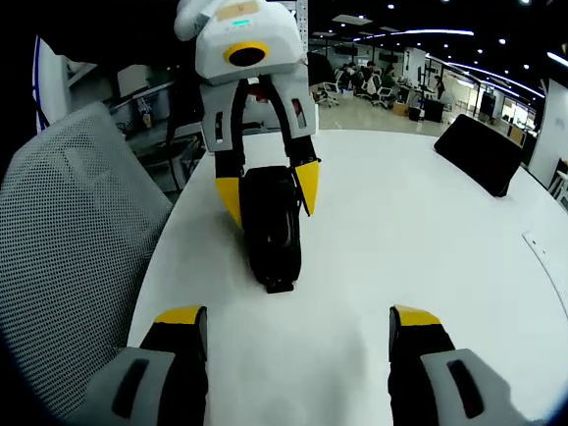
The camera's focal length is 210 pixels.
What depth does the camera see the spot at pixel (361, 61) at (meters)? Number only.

4.127

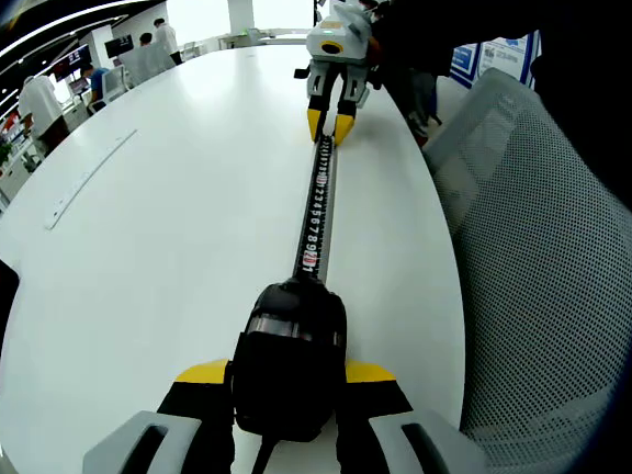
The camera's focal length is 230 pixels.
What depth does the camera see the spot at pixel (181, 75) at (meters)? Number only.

0.729

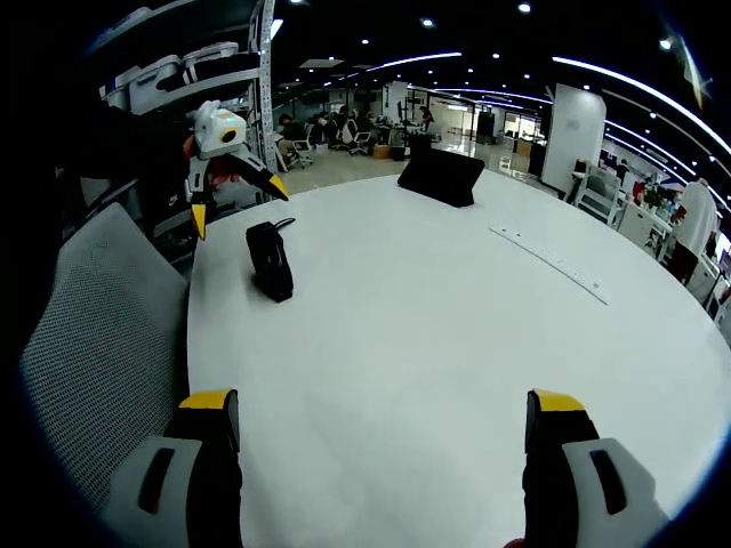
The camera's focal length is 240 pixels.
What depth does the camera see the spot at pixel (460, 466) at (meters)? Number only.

0.147

